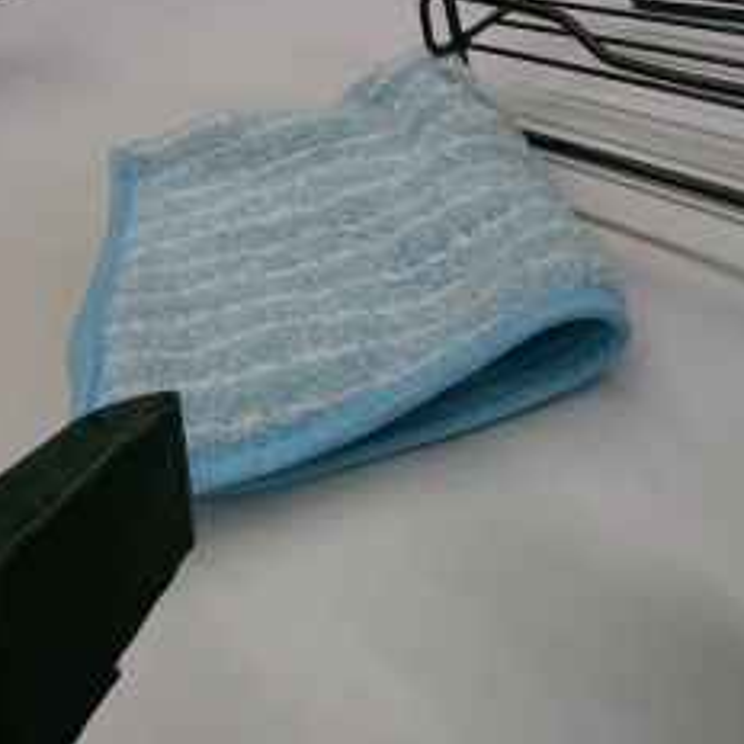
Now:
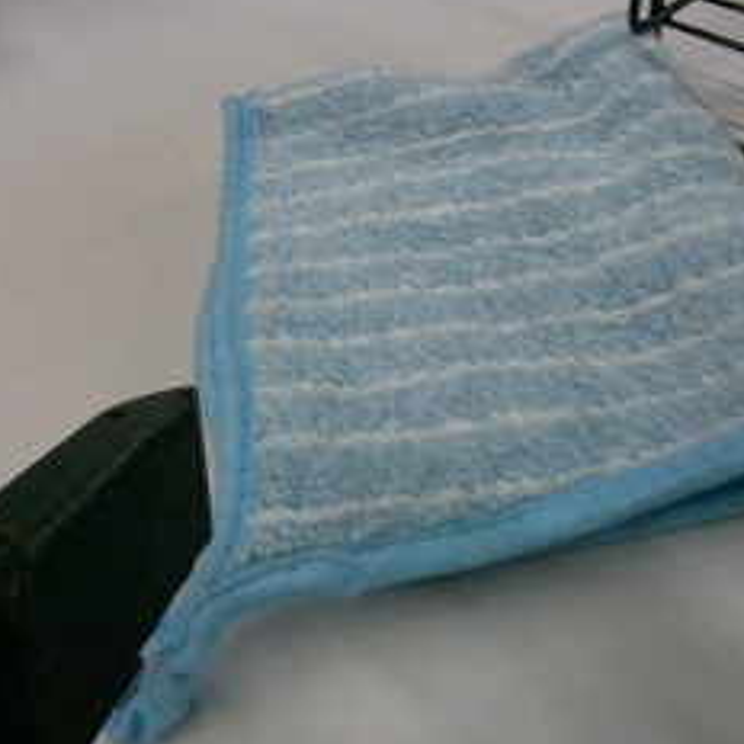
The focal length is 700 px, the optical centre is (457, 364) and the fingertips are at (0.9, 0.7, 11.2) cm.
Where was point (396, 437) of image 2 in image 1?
[214, 382]
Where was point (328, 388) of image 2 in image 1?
[167, 354]
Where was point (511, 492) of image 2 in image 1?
[299, 411]
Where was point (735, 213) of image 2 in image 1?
[500, 182]
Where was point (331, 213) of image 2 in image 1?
[192, 228]
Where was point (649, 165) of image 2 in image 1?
[438, 155]
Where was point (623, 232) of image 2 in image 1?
[413, 210]
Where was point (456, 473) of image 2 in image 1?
[258, 402]
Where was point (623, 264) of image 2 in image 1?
[410, 234]
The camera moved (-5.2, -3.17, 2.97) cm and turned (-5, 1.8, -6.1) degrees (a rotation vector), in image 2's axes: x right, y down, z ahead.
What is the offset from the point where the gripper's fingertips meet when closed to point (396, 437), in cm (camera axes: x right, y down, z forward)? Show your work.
Match in image 1: (214, 382)
Lens distortion: small
Corrected for the turn = (214, 382) rotated by (5, -1.8, 6.1) degrees = (191, 293)
Disparity in x = 191 - 396 = -205 px
Pixels from centre = 191 - 457 = -266 px
Depth = (focal length * move right - pixels from centre * move ahead) / disparity = (700 * (-5.2) - (-266) * 2.97) / (-205) = (-3640 - (-790.02)) / (-205) = -2849.98 / (-205) = 13.9 cm
Right of the camera = (x - centre x) * depth / focal length = (396 - 457) * 13.9 / 700 = -1.2 cm
Down from the camera = (y - centre y) * depth / focal length = (437 - 364) * 13.9 / 700 = 1.4 cm
Offset = (right, down, depth) - fingertips = (-1.2, 1.4, 13.9) - (0.9, 0.7, 11.2) = (-2.1, 0.7, 2.7) cm
Would the fingertips close on that exact spot? no
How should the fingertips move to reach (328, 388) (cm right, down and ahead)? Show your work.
Match in image 1: (167, 354)
Lens distortion: small
Corrected for the turn = (167, 354) rotated by (5, -1.8, 6.1) degrees = (145, 260)
Disparity in x = 145 - 328 = -183 px
Pixels from centre = 145 - 457 = -312 px
Depth = (focal length * move right - pixels from centre * move ahead) / disparity = (700 * (-5.2) - (-312) * 2.97) / (-183) = (-3640 - (-926.64)) / (-183) = -2713.36 / (-183) = 14.8 cm
Right of the camera = (x - centre x) * depth / focal length = (328 - 457) * 14.8 / 700 = -2.7 cm
Down from the camera = (y - centre y) * depth / focal length = (388 - 364) * 14.8 / 700 = 0.5 cm
Offset = (right, down, depth) - fingertips = (-2.7, 0.5, 14.8) - (0.9, 0.7, 11.2) = (-3.6, -0.2, 3.6) cm
Would the fingertips close on that exact spot? no
